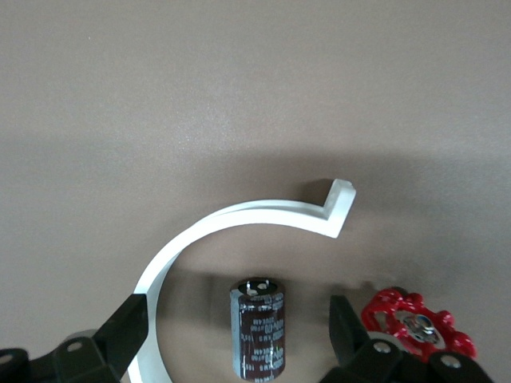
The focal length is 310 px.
To be in line with the electrolytic capacitor, the fingertips should slide 0.010 metres to the right.
Distance from the claw tips to the white bracket is estimated at 0.050 metres.
In the wrist view, the vertical jog that puts the tool tip in line with the electrolytic capacitor is 0.005 metres down.
Relative to the jaws, the side-to-side position of the red valve is 0.085 metres to the right.
